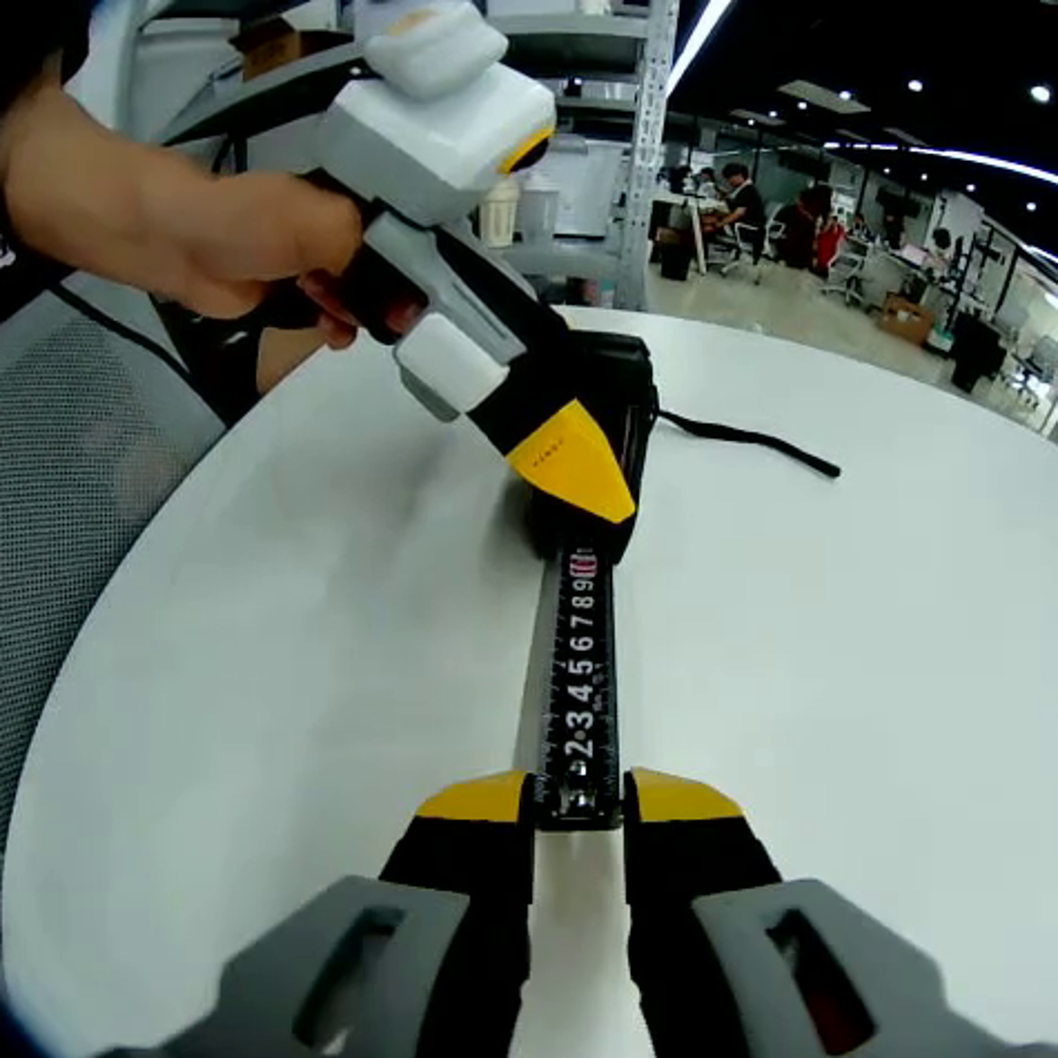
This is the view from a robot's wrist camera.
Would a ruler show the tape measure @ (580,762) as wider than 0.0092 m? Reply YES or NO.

YES

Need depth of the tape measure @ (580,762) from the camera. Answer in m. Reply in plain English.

Maybe 0.121 m.

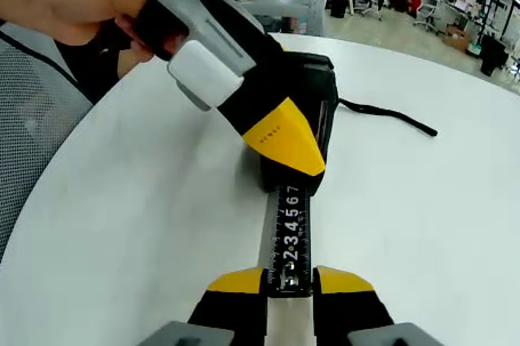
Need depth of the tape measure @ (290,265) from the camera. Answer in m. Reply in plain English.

Maybe 0.119 m.

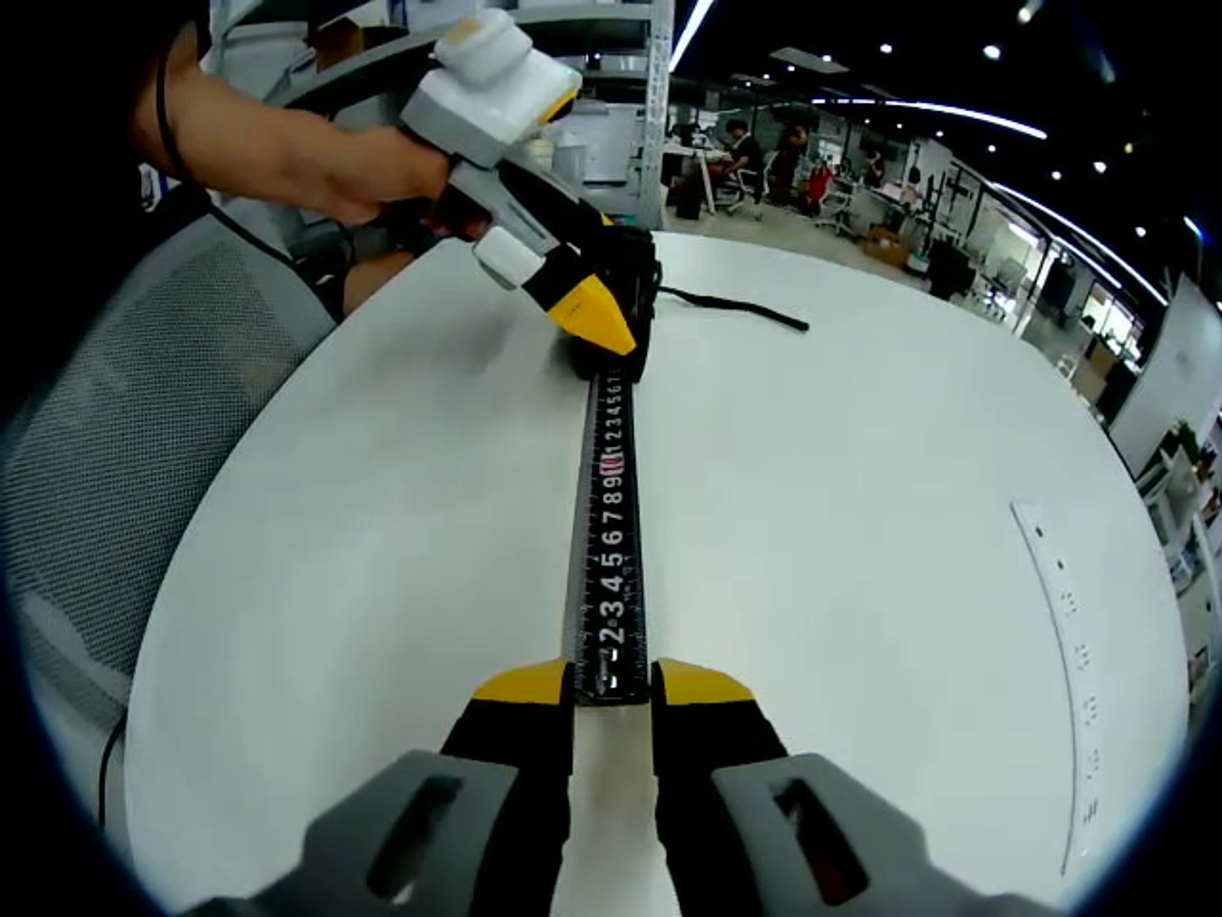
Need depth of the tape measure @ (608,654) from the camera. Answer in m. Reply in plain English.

Maybe 0.120 m.

